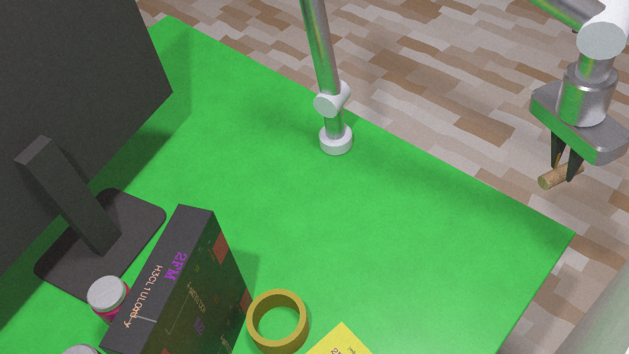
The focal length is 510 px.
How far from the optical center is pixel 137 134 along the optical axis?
1.157m

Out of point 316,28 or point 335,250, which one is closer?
point 316,28

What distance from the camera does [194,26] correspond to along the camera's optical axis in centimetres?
247.1

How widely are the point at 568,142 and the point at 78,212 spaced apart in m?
0.778

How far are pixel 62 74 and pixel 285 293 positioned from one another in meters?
0.485

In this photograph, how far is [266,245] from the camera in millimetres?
942

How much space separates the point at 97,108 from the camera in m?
0.860

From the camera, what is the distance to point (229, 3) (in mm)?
2567

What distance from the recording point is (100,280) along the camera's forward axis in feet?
2.572

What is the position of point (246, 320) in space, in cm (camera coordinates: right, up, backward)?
(-10.7, -22.7, -80.4)

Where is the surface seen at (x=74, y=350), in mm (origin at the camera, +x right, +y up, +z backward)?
(-341, -246, -722)

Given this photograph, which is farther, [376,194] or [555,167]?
[376,194]

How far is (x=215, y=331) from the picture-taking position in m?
0.743

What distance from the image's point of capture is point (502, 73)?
6.765ft

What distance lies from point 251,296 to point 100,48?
1.579 ft

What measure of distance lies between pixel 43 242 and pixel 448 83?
62.45 inches

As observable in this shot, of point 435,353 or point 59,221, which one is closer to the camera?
point 435,353

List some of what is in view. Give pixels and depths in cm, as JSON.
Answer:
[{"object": "cylinder", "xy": [555, 176], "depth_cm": 80.8}, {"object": "monitor", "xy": [71, 131], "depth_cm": 82.6}]
